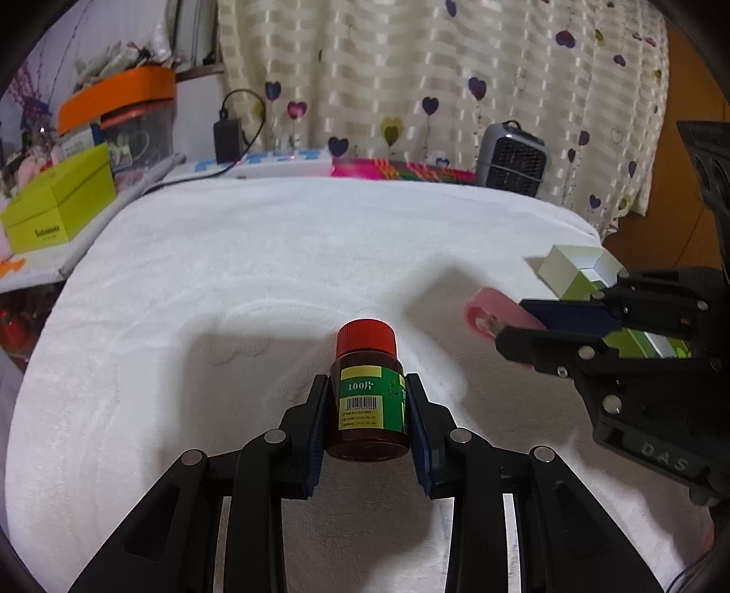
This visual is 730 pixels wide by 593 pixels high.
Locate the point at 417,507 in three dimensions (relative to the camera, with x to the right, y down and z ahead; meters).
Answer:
(0.024, 0.087, 0.100)

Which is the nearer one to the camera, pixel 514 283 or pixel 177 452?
pixel 177 452

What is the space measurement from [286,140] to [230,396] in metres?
0.385

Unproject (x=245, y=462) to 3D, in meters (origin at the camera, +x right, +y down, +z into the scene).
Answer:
(-0.032, 0.040, 0.062)

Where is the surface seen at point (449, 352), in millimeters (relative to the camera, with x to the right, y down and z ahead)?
(51, 26, 163)

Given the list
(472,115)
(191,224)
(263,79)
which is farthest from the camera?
(472,115)

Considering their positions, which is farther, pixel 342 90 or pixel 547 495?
pixel 342 90

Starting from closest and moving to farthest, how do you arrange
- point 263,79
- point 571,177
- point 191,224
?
point 191,224 → point 263,79 → point 571,177

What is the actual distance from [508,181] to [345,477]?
1.444 feet

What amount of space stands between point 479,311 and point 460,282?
8.7cm

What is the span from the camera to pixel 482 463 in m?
0.061

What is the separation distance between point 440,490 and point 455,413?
0.251ft

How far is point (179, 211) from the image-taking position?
0.236m

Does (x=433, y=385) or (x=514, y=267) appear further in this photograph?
(x=514, y=267)

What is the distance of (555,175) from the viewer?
0.628 m

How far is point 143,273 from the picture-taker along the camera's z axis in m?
0.170

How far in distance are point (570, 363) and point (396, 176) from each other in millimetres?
401

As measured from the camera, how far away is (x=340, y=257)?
210mm

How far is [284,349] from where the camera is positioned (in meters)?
0.148

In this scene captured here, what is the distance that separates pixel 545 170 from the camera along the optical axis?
343mm

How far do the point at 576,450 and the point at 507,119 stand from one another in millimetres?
776

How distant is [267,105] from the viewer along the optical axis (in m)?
0.441

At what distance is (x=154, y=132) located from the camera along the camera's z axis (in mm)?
395
